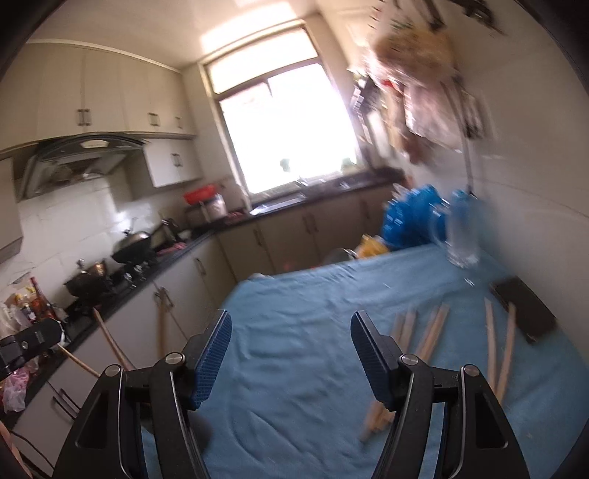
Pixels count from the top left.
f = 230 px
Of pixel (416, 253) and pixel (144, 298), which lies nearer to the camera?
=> Closer: pixel (416, 253)
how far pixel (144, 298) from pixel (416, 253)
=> My estimate is 1.151 metres.
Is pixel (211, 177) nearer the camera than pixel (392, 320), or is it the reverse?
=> It's pixel (392, 320).
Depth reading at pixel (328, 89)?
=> Estimated at 1.661 metres.
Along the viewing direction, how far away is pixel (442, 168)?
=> Close to 0.716 metres.
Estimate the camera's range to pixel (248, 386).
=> 0.310 metres, roughly.
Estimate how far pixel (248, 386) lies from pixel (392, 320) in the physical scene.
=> roughly 0.265 metres
